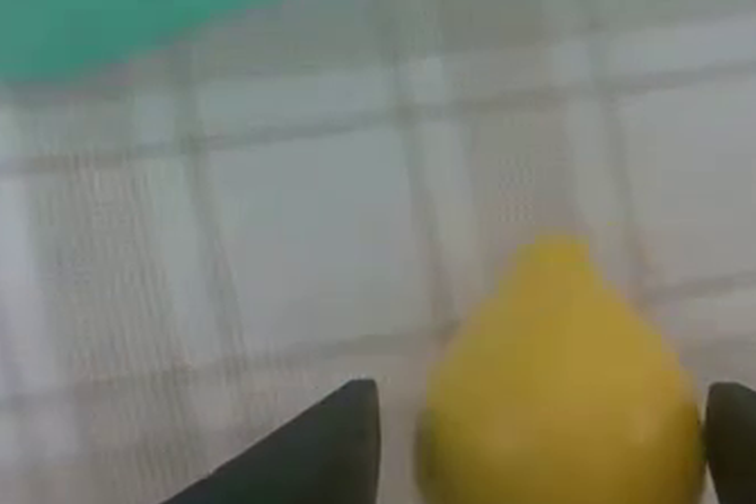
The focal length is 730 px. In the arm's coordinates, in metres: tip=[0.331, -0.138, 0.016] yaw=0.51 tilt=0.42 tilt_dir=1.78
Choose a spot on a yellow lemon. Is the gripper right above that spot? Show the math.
Yellow lemon: at (560, 441)
Spot straight below the gripper: (531, 423)
Gap right in the image ≈ -0.002 m
Gap up in the image ≈ 0.001 m
Image right, in the arm's axes = (cos(yaw), sin(yaw)) = (cos(0.51), sin(0.51)) = (0.873, 0.488)
Image up, in the arm's axes = (-sin(yaw), cos(yaw)) = (-0.488, 0.873)
Move = gap right × image right + gap up × image up = -0.002 × (0.873, 0.488) + 0.001 × (-0.488, 0.873) = (-0.002, 0.000) m
Goal = tip + move = (0.331, -0.138) + (-0.002, 0.000) = (0.329, -0.138) m
Distance to move = √((-0.002)² + 0.000²) = 0.002 m
Lined up (within 0.02 m)? 0.002 < 0.02, so yes
